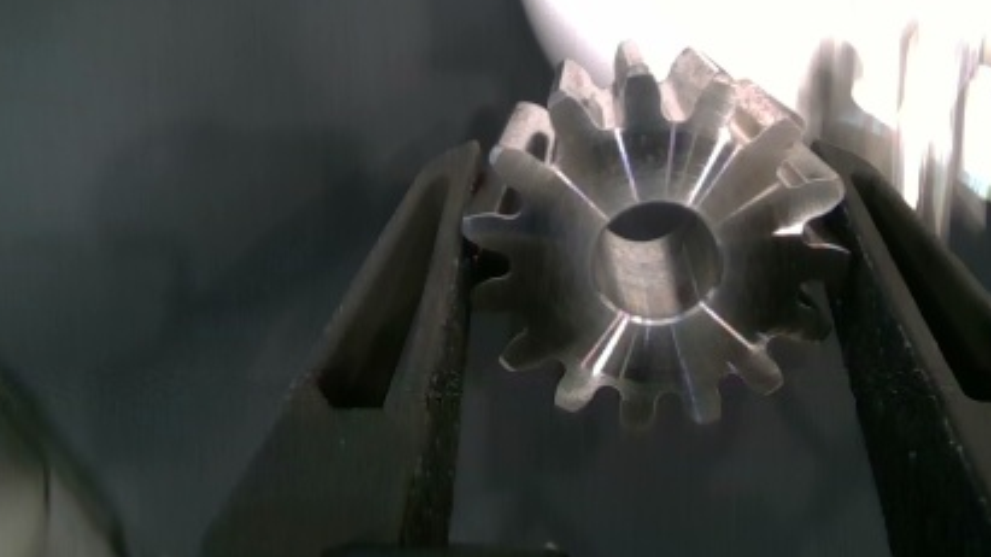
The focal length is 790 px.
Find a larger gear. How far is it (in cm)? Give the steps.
Location: (664, 191)
Endpoints: (561, 406), (744, 83)
Apparent size = sqrt((744 - 561)^2 + (406 - 83)^2) = 371 px
Real size ≈ 4.8 cm
Distance = focal length * real size / apparent size = 790 * 4.8 / 371 = 10.2 cm
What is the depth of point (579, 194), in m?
0.097
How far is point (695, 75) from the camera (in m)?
0.104
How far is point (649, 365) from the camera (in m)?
0.101
